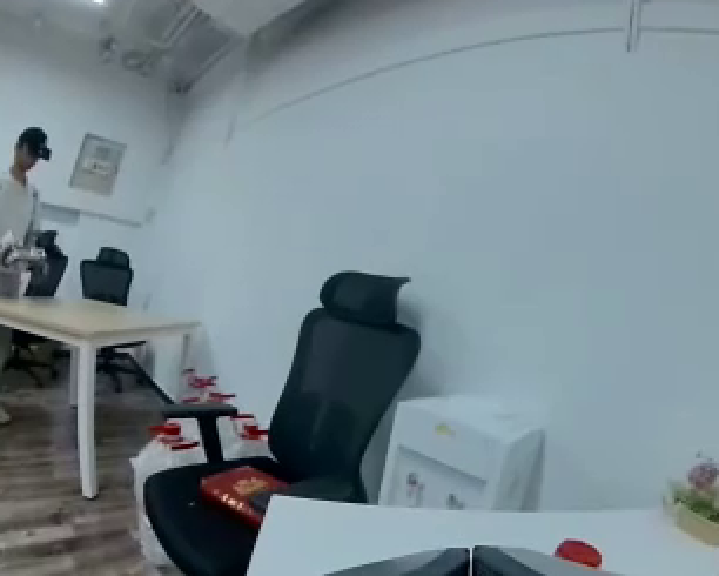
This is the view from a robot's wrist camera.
Input: How far off is the black chair at (339, 377) from whoever took this picture (inches)? Tell me briefly.
Output: In this image, the depth of the black chair at (339, 377) is roughly 43.8 inches.
Input: How far off is point (684, 471) from whoever took this picture (inches)? Tell me briefly.
Output: In this image, the depth of point (684, 471) is roughly 21.0 inches.
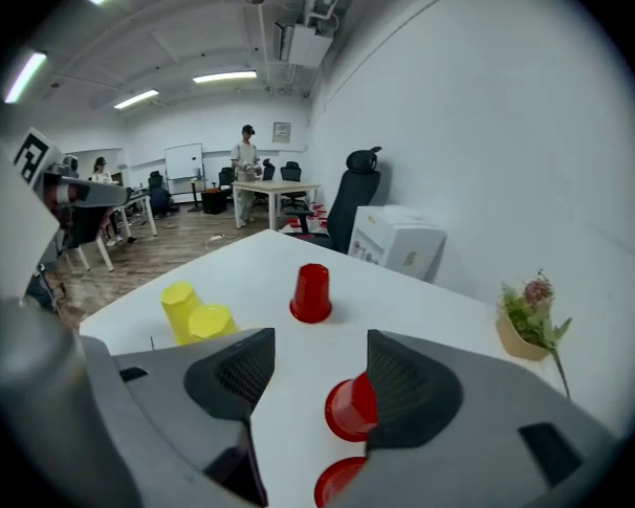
Input: How far off is point (334, 155) from whoever took this picture (inches)? Tell me briefly.
Output: In this image, the depth of point (334, 155) is roughly 72.0 inches.
Input: How far off is point (244, 240) from whoever took this picture (inches)? Tell me briefly.
Output: In this image, the depth of point (244, 240) is roughly 18.8 inches.
